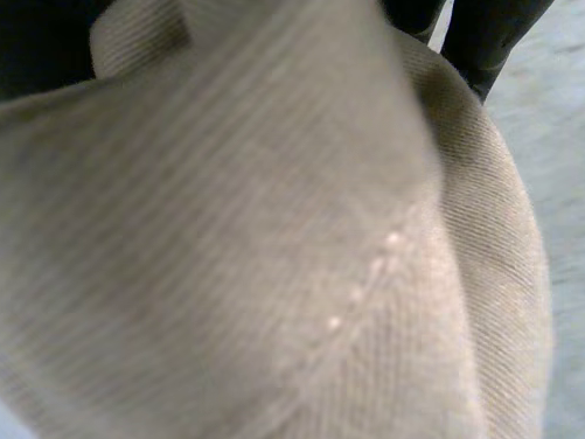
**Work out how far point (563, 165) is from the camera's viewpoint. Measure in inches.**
Around 19.1 in

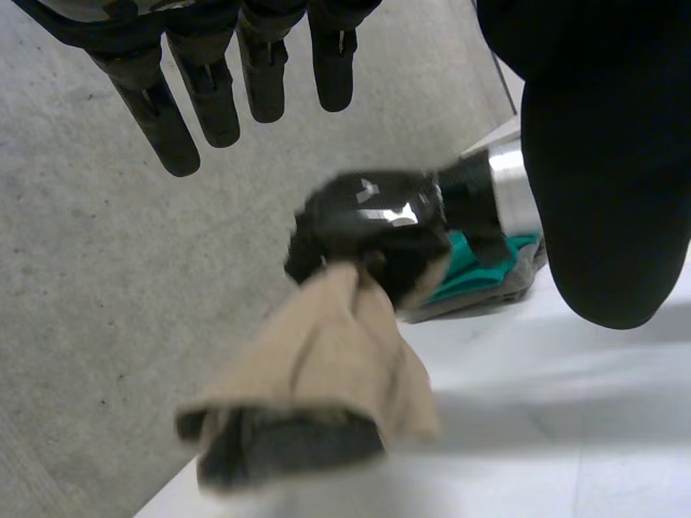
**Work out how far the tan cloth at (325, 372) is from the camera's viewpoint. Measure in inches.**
Around 9.4 in

